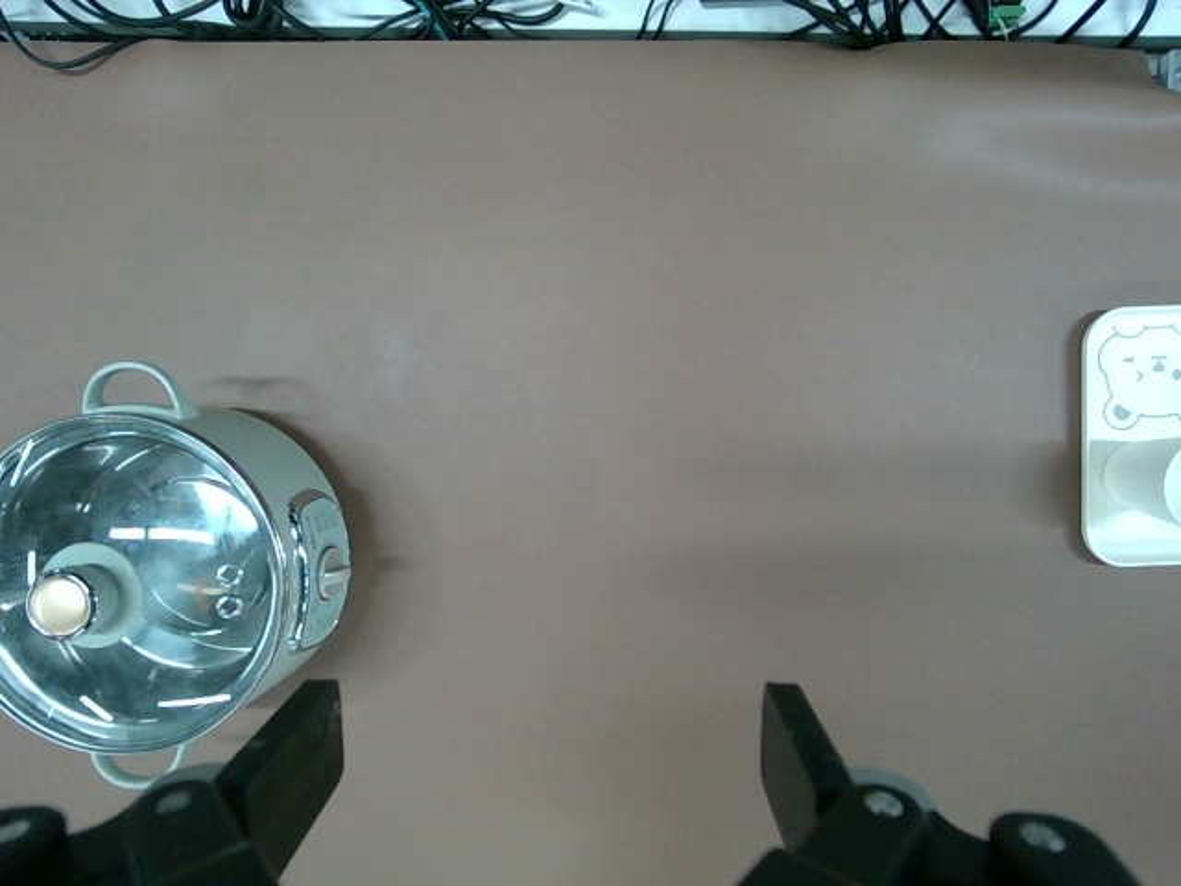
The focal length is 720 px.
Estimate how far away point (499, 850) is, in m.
0.637
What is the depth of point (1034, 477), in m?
0.616
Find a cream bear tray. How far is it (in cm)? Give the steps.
Location: (1133, 342)
Edges: (1131, 307), (1131, 565)
Size in the image = 565 - 307 = 258 px
Physical size ~ 22.1 cm
Distance from the camera = focal length * physical size / size in the image = 720 * 22.1 / 258 = 61.7 cm
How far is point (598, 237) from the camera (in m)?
0.612
